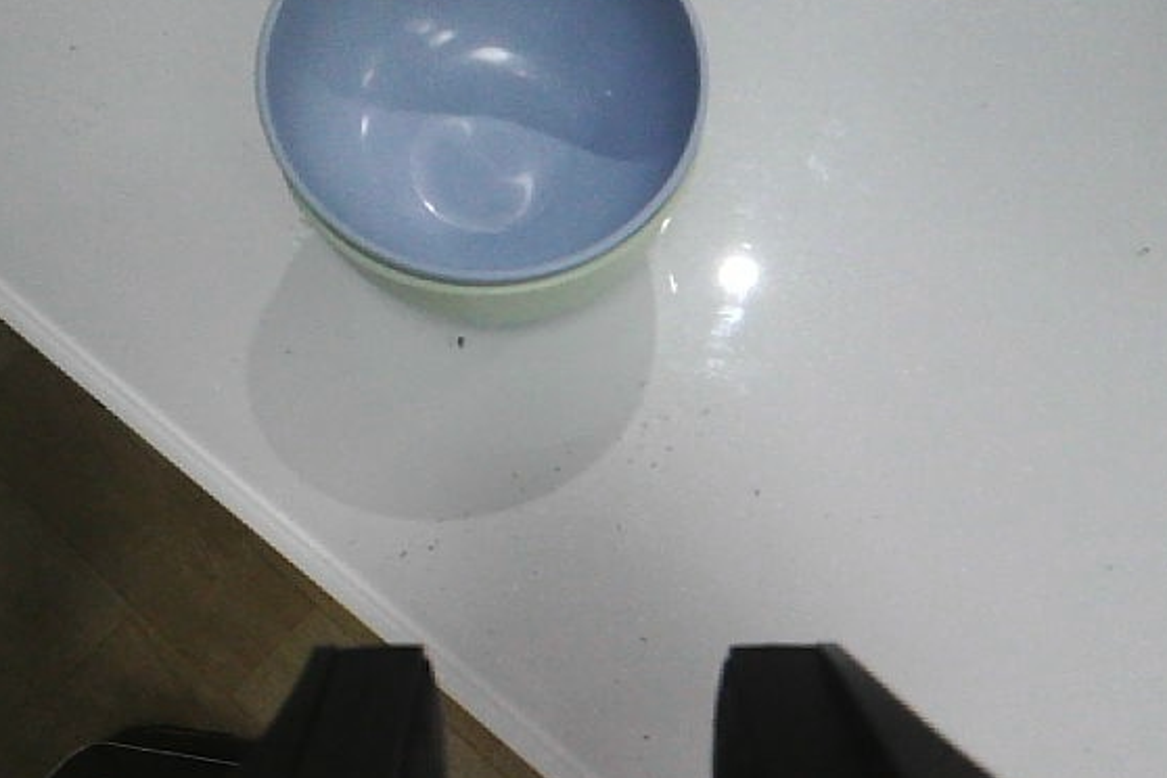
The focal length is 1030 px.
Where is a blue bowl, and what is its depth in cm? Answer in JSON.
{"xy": [484, 126], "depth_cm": 37.6}
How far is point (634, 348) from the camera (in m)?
0.358
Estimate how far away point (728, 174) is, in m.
0.386
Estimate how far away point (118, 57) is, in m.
0.414
